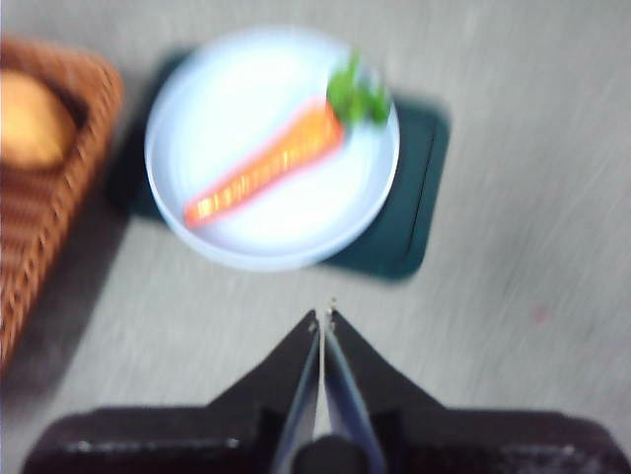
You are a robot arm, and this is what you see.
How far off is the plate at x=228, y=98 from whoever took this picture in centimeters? 37.4 cm.
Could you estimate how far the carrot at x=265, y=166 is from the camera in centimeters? 33.2 cm.
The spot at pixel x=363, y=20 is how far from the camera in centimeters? 41.5 cm.
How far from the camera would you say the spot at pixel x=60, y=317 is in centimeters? 33.9 cm.
